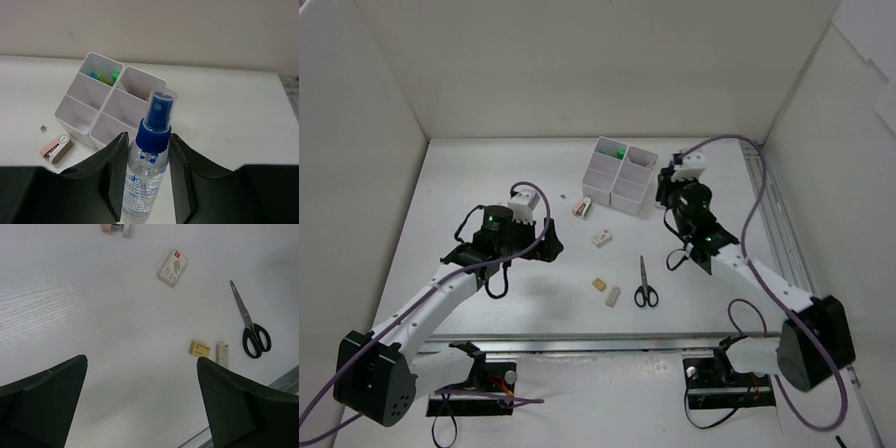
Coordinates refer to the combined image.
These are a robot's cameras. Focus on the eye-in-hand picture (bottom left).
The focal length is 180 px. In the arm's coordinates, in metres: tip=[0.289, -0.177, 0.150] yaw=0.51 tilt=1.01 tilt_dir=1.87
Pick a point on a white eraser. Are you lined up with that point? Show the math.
White eraser: pixel (223, 354)
Spot straight below the gripper: (115, 357)
Gap right in the picture ≈ 0.186 m
Gap up in the picture ≈ 0.006 m
Picture right, in the arm's axes = (cos(yaw), sin(yaw)) = (cos(0.51), sin(0.51)) = (0.873, 0.488)
Picture up, in the arm's axes = (-sin(yaw), cos(yaw)) = (-0.488, 0.873)
Move = gap right × picture right + gap up × picture up = 0.186 × (0.873, 0.488) + 0.006 × (-0.488, 0.873) = (0.159, 0.096) m
New position = tip + move = (0.289, -0.177) + (0.159, 0.096) = (0.448, -0.081) m
Length of the move = √(0.159² + 0.096²) = 0.186 m
Lined up (within 0.02 m)? 0.186 ≥ 0.02, so no
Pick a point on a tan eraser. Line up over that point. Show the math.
Tan eraser: pixel (199, 348)
Spot straight below the gripper: (115, 357)
Gap right in the picture ≈ 0.138 m
Gap up in the picture ≈ 0.017 m
Picture right, in the arm's axes = (cos(yaw), sin(yaw)) = (cos(0.51), sin(0.51)) = (0.873, 0.488)
Picture up, in the arm's axes = (-sin(yaw), cos(yaw)) = (-0.488, 0.873)
Move = gap right × picture right + gap up × picture up = 0.138 × (0.873, 0.488) + 0.017 × (-0.488, 0.873) = (0.112, 0.082) m
New position = tip + move = (0.289, -0.177) + (0.112, 0.082) = (0.401, -0.095) m
Length of the move = √(0.112² + 0.082²) = 0.139 m
Lined up to begin with (within 0.02 m)? 0.139 ≥ 0.02, so no
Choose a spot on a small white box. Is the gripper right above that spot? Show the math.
Small white box: pixel (173, 267)
Spot straight below the gripper: (115, 357)
Gap right in the picture ≈ 0.086 m
Gap up in the picture ≈ 0.146 m
Picture right, in the arm's axes = (cos(yaw), sin(yaw)) = (cos(0.51), sin(0.51)) = (0.873, 0.488)
Picture up, in the arm's axes = (-sin(yaw), cos(yaw)) = (-0.488, 0.873)
Move = gap right × picture right + gap up × picture up = 0.086 × (0.873, 0.488) + 0.146 × (-0.488, 0.873) = (0.004, 0.169) m
New position = tip + move = (0.289, -0.177) + (0.004, 0.169) = (0.293, -0.008) m
Length of the move = √(0.004² + 0.169²) = 0.169 m
Lined up (within 0.02 m)? 0.169 ≥ 0.02, so no
